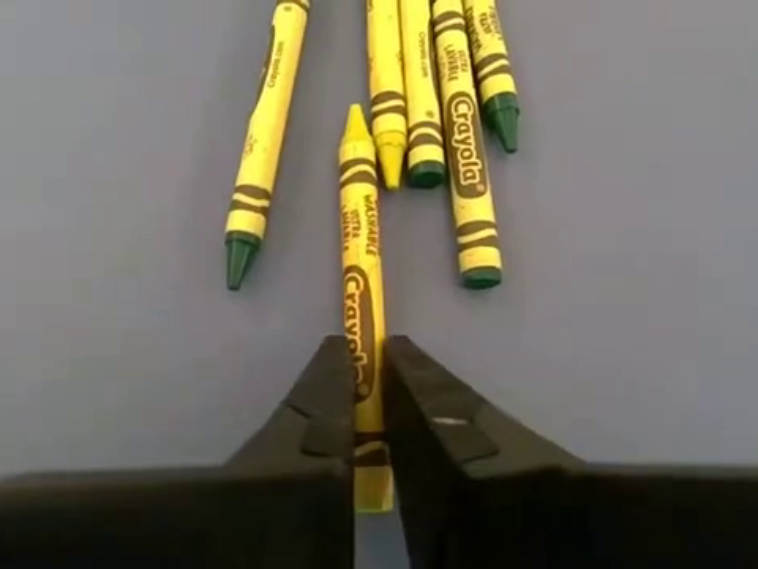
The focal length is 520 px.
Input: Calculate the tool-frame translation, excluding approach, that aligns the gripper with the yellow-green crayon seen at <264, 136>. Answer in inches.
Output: left: 0.9 inches, then up: 1.8 inches
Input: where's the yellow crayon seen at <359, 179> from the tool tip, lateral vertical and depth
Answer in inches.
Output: left: 0.0 inches, then up: 1.5 inches, then forward: 0.9 inches
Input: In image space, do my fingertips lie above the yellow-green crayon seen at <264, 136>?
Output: no
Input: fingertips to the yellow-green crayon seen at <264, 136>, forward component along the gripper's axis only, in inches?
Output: 1.1 inches
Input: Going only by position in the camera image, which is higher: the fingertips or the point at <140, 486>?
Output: the fingertips
